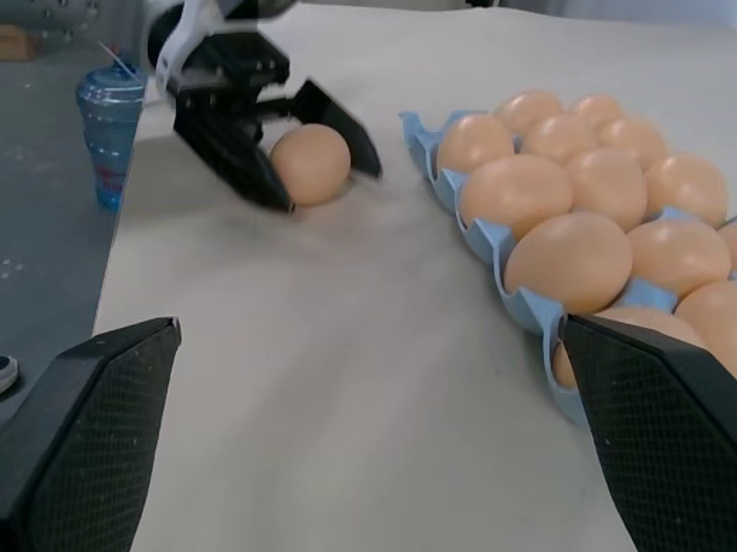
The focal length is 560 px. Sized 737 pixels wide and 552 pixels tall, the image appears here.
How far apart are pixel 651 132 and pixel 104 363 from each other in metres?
0.328

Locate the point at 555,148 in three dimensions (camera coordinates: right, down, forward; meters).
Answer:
(0.098, -0.067, 0.298)

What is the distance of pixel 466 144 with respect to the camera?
0.922 feet

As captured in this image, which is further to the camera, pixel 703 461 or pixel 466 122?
pixel 466 122

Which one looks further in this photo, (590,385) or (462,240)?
(462,240)

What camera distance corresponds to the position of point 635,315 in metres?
0.186

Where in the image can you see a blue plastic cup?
[111, 134]

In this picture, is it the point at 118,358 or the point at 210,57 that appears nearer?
the point at 118,358

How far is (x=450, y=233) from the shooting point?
30.3 centimetres

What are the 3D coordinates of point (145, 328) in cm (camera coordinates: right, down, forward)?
(-3.8, 0.9, 9.2)

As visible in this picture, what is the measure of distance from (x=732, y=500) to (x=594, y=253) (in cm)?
15.8

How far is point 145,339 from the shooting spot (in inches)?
3.41

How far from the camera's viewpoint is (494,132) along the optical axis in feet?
0.938

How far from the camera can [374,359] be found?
0.221 meters

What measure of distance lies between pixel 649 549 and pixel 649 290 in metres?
0.160

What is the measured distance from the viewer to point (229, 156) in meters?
0.276

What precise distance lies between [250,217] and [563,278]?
15.9 cm

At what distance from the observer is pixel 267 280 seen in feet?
0.833
